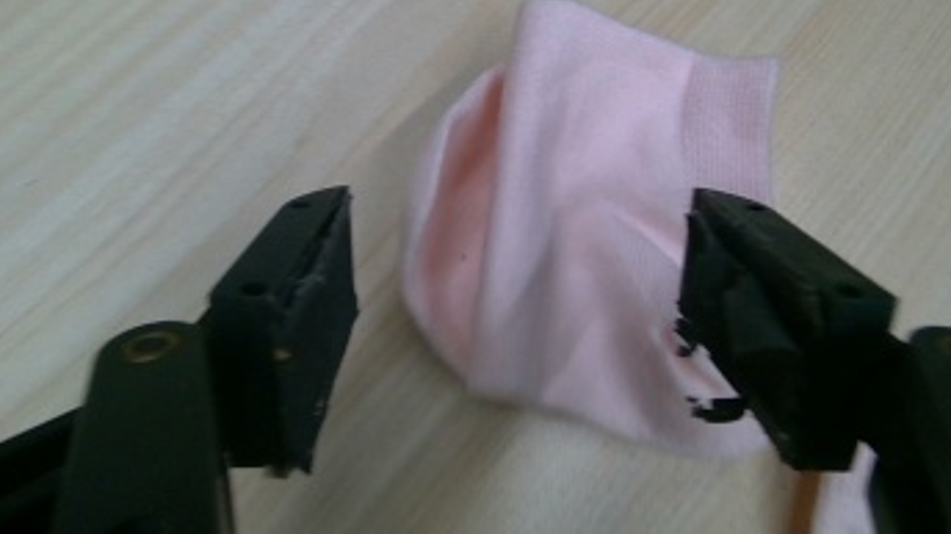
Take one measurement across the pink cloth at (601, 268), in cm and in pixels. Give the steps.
True span ≈ 8.3 cm
Edge pixels: (561, 410), (667, 43)
Apparent span = √((667 - 561)² + (410 - 43)²) = 382 px
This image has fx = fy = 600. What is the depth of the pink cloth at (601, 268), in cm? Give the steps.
Distance from the camera = focal length · true span / apparent span = 600 · 8.3 / 382 = 13.0 cm
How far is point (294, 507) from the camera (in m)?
0.122
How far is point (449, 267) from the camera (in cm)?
12.7
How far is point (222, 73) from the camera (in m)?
0.138
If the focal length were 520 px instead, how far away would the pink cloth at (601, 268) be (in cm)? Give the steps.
Distance from the camera = focal length · true span / apparent span = 520 · 8.3 / 382 = 11.3 cm
